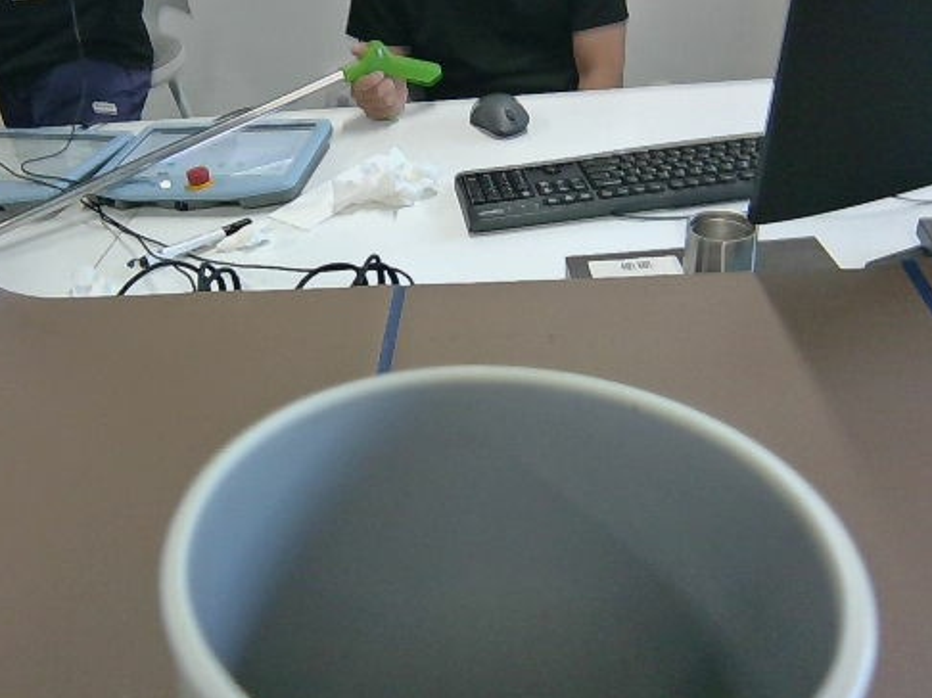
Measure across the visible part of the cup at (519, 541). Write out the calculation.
Actual span ≈ 9.0 cm
Endpoints: (165, 541), (850, 541)
Span in the image = 850 - 165 = 685 px
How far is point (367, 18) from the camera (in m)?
1.589
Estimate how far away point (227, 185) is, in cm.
114.2
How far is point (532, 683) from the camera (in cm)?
16.2
